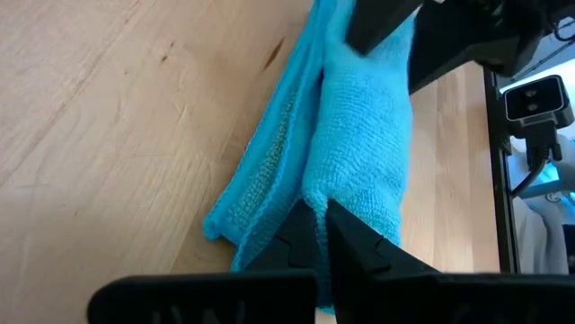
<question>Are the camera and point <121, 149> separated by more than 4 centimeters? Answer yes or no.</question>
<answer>Yes.</answer>
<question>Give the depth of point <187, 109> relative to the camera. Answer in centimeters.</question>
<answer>10.3 centimeters.</answer>
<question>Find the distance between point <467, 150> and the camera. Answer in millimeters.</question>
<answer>235 millimeters.</answer>
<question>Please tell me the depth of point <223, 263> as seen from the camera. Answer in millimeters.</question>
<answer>97 millimeters.</answer>
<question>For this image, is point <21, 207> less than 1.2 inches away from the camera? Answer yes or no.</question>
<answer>No.</answer>
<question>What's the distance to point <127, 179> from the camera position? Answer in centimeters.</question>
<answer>8.6 centimeters.</answer>
